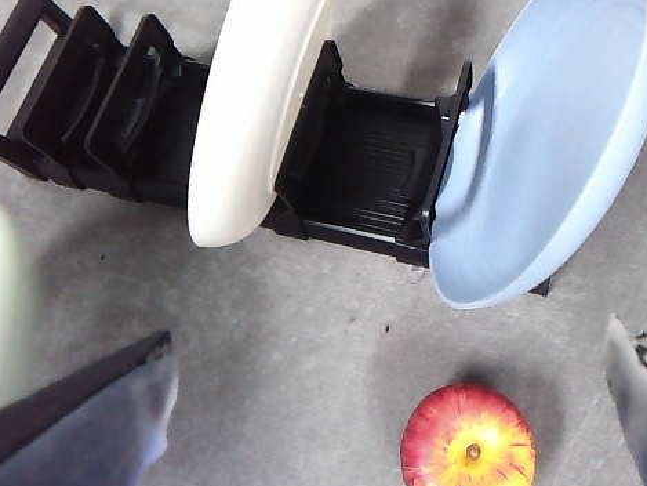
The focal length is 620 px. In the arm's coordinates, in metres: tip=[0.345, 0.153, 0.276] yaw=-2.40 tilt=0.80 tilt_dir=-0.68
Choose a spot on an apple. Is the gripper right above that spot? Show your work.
Apple: at (468, 453)
Going straight down, the gripper lands at: (452, 439)
Error right in the image ≈ 0.008 m
Error up in the image ≈ -0.006 m
Image right, in the arm's axes = (cos(yaw), sin(yaw)) = (cos(-2.40), sin(-2.40)) = (-0.737, -0.675)
Image up, in the arm's axes = (-sin(yaw), cos(yaw)) = (0.675, -0.737)
Move = error right × image right + error up × image up = 0.008 × (-0.737, -0.675) + (-0.006) × (0.675, -0.737) = (-0.010, -0.001) m
New position = tip + move = (0.345, 0.153) + (-0.010, -0.001) = (0.335, 0.152) m
Length of the move = √((-0.010)² + (-0.001)²) = 0.010 m
Lined up (within 0.02 m)? 0.010 < 0.02, so yes
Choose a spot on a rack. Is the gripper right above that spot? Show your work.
Rack: at (359, 170)
Going straight down, the gripper lands at: (452, 439)
Error right in the image ≈ -0.061 m
Error up in the image ≈ 0.183 m
Image right, in the arm's axes = (cos(yaw), sin(yaw)) = (cos(-2.40), sin(-2.40)) = (-0.737, -0.675)
Image up, in the arm's axes = (-sin(yaw), cos(yaw)) = (0.675, -0.737)
Move = error right × image right + error up × image up = -0.061 × (-0.737, -0.675) + 0.183 × (0.675, -0.737) = (0.168, -0.094) m
New position = tip + move = (0.345, 0.153) + (0.168, -0.094) = (0.513, 0.059) m
Length of the move = √(0.168² + (-0.094)²) = 0.193 m
Lined up (within 0.02 m)? 0.193 ≥ 0.02, so no
